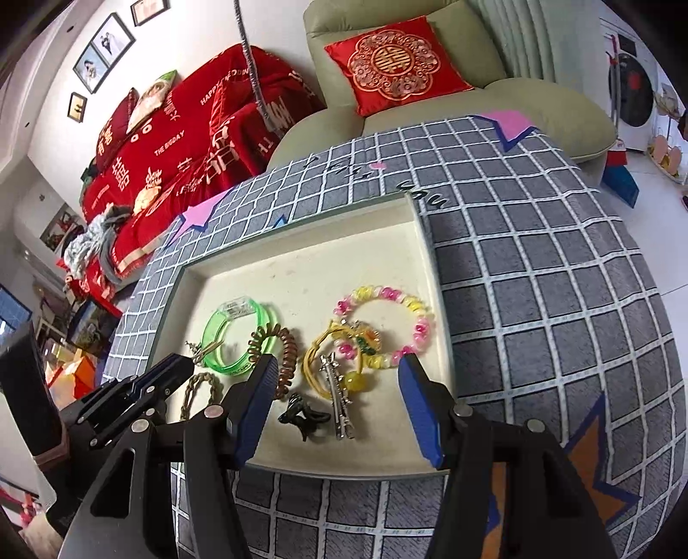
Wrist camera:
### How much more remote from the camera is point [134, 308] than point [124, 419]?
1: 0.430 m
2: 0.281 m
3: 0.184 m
2

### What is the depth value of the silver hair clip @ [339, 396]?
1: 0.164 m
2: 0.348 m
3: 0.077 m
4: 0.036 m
1

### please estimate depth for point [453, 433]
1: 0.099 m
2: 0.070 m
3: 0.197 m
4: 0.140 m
2

